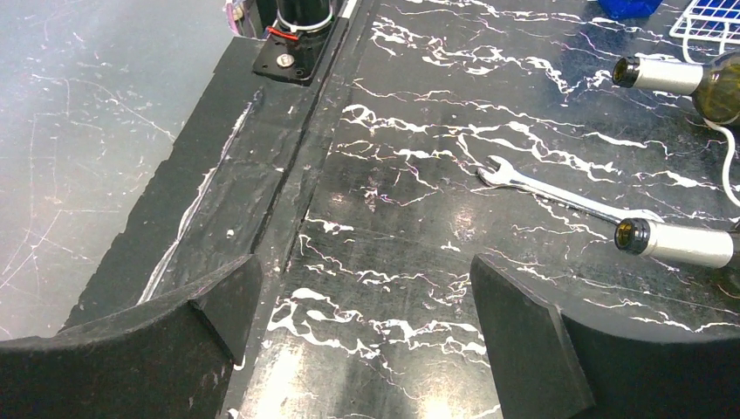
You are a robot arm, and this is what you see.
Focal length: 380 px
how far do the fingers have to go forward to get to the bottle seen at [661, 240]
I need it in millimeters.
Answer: 77
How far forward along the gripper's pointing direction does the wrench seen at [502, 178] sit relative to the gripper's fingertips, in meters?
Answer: 0.174
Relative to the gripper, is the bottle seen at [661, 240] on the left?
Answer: no
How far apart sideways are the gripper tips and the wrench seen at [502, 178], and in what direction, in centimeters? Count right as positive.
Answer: 13.0
